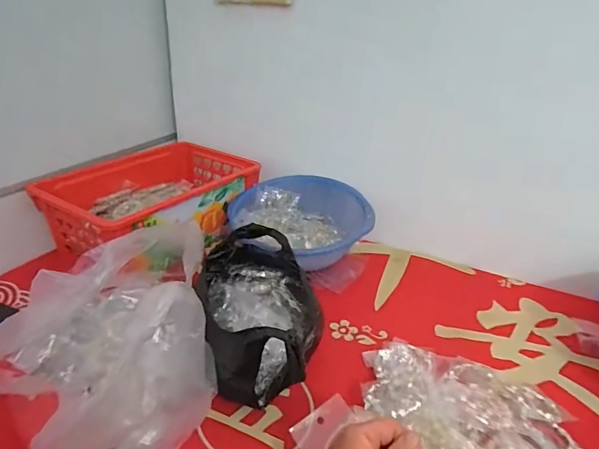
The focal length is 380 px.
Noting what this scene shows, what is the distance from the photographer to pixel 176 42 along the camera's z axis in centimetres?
83.6

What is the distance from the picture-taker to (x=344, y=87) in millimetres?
780

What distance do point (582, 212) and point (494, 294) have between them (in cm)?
23.9

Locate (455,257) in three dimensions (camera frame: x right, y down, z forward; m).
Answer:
(0.334, 0.071, 0.832)

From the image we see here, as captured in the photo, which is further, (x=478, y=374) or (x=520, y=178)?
(x=520, y=178)

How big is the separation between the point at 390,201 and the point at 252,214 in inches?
12.10

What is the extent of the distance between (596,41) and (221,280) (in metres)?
0.767

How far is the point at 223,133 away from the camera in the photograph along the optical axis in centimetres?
102.6

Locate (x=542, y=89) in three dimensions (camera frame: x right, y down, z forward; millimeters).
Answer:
(465, -259, 750)

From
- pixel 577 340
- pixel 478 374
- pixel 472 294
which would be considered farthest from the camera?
pixel 472 294

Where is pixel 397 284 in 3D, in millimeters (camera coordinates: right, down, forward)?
(179, 110, 710)

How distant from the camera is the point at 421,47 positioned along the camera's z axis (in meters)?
0.774

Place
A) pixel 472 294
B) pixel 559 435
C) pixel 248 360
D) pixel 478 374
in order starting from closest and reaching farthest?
pixel 248 360
pixel 559 435
pixel 478 374
pixel 472 294

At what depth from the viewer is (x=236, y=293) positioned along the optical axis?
522 mm

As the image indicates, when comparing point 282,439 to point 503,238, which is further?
point 503,238

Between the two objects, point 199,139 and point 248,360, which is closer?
point 248,360

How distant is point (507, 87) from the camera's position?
0.774 metres

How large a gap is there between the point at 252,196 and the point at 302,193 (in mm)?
110

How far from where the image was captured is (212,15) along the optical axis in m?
0.885

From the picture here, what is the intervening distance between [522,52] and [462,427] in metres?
0.683

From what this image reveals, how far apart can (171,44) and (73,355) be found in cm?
66.0

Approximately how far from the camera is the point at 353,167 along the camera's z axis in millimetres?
829

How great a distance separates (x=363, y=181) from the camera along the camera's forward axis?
2.753 ft
